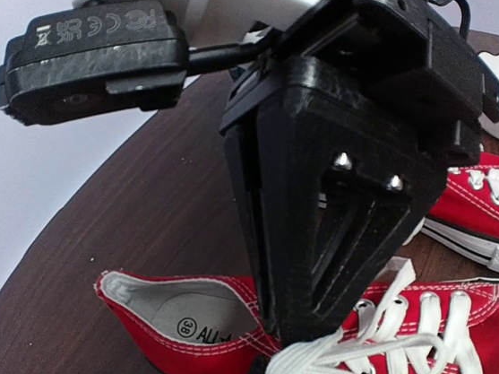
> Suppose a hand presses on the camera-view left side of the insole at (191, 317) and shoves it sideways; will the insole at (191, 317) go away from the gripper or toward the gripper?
toward the gripper
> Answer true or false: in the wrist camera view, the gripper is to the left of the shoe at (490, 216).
true
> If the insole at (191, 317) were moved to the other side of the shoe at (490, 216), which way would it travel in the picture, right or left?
right
